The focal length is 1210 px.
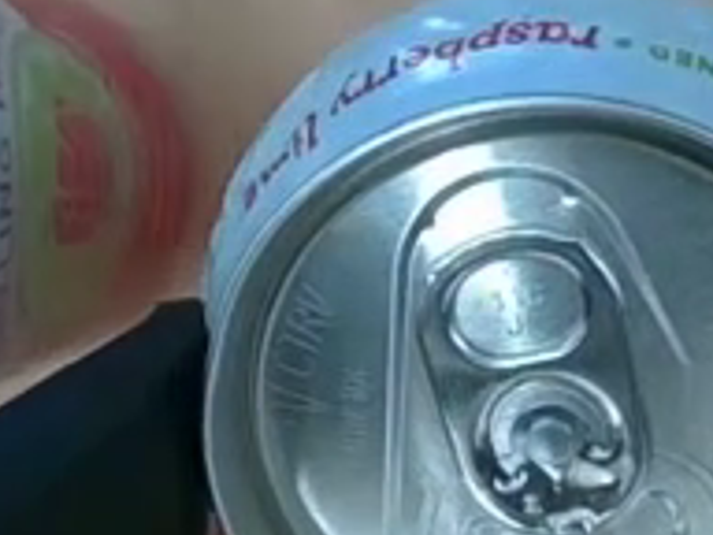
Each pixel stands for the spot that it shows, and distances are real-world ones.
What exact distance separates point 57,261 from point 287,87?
7.5 centimetres

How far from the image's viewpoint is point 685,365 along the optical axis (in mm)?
95

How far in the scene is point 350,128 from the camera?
0.303 ft

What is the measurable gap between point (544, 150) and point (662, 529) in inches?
1.30

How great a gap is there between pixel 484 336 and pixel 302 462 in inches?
0.76

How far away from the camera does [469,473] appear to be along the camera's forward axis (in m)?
0.099

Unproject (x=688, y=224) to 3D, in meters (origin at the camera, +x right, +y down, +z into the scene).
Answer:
(0.026, -0.003, 0.092)

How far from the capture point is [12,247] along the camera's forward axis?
142mm

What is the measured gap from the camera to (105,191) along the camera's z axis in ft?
0.566

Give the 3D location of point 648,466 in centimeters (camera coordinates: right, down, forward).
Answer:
(2.4, 1.6, 9.7)

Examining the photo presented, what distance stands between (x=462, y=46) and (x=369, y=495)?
1.49 inches

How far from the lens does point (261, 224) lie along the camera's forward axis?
0.095 metres

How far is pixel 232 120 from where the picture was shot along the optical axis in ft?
0.727

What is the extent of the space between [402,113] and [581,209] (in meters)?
0.016

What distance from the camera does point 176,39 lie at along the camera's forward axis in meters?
0.223

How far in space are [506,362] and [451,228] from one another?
1.2cm

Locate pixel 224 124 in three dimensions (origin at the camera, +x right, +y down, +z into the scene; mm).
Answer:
(-24, -27, 222)

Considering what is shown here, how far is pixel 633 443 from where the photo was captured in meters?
0.097
